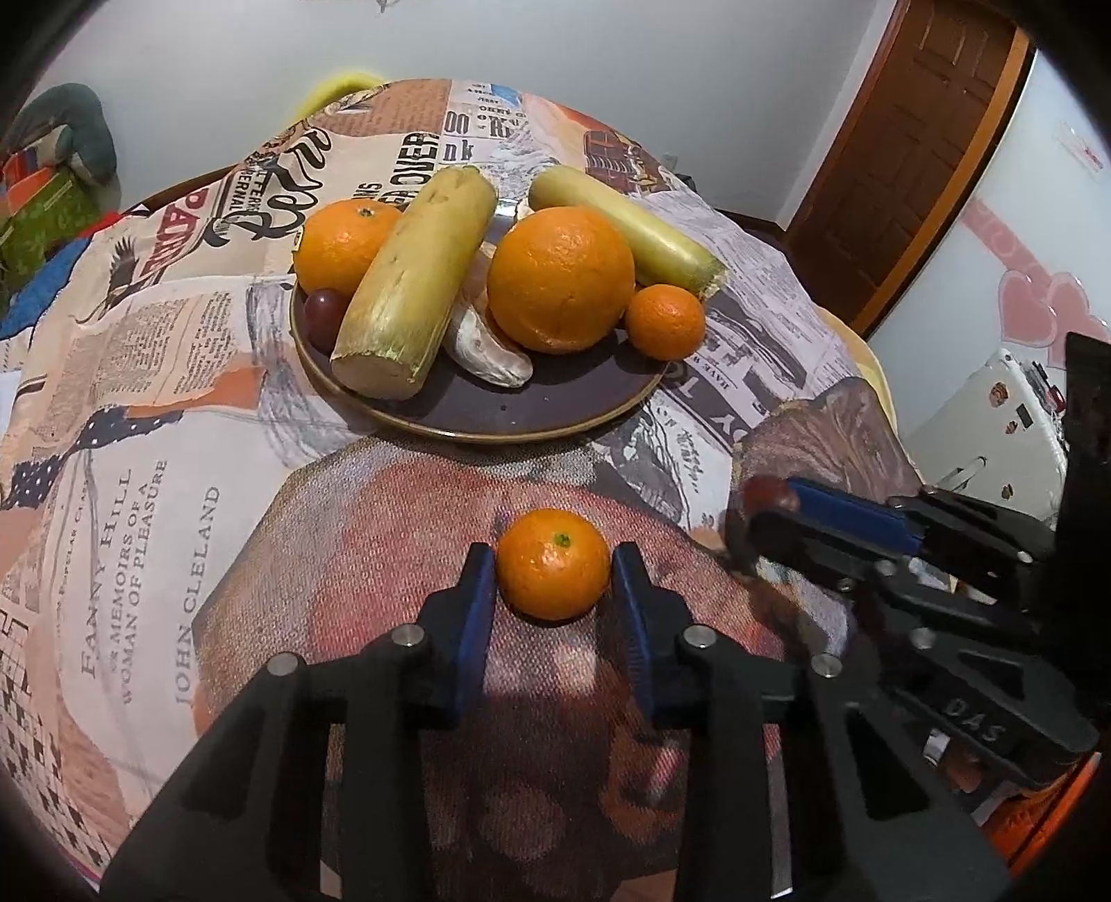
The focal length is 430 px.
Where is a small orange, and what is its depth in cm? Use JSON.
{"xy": [553, 572], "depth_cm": 10.9}
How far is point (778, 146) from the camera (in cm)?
146.3
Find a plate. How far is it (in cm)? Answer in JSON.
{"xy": [486, 411], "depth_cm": 16.6}
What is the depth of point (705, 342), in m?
0.221
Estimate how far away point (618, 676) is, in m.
0.115
